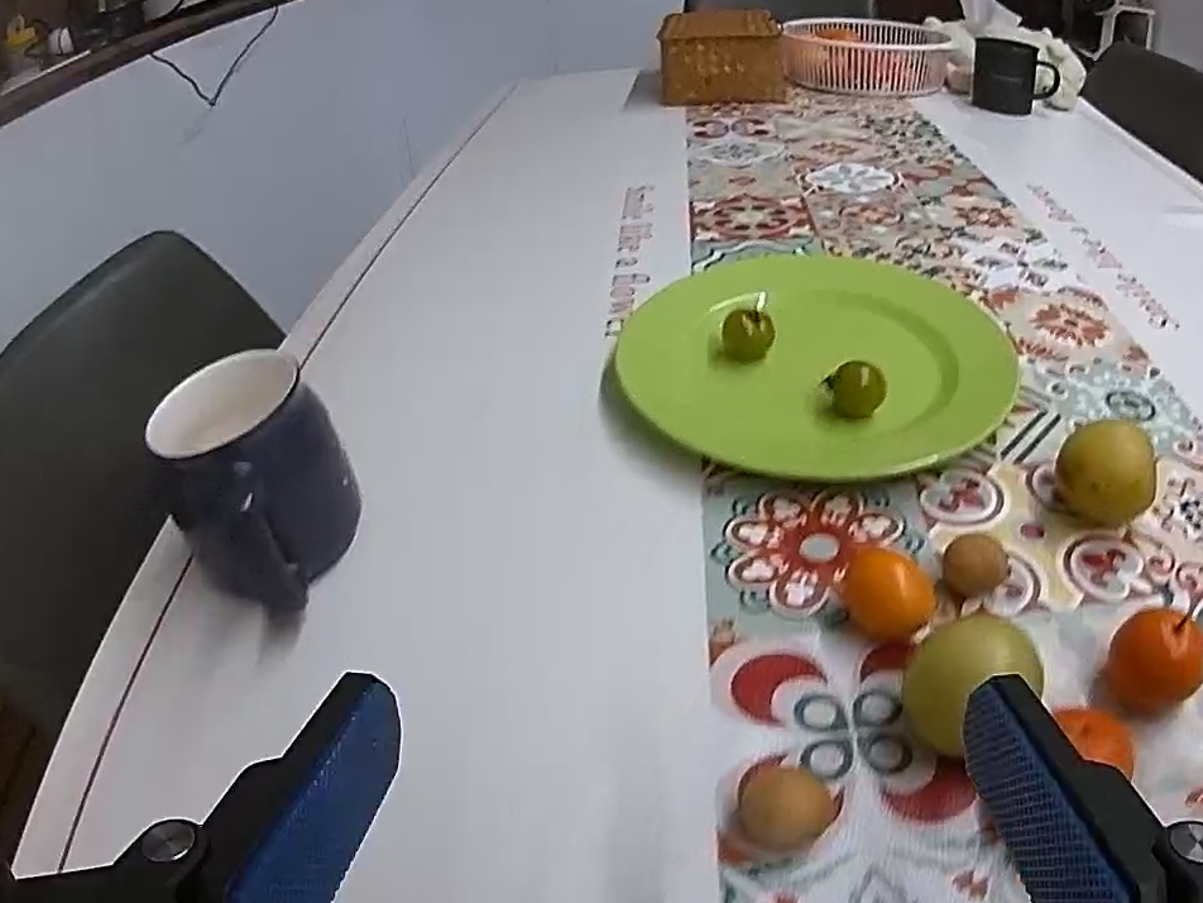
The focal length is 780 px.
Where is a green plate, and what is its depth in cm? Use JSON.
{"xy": [924, 369], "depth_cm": 41.3}
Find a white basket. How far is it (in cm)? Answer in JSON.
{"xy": [866, 52], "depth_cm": 88.1}
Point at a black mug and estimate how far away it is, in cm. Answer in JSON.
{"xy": [1006, 72], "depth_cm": 83.6}
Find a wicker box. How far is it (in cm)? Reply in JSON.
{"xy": [720, 52], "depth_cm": 85.7}
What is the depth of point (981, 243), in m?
0.556
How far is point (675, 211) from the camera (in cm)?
62.1
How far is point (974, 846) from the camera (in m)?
0.219
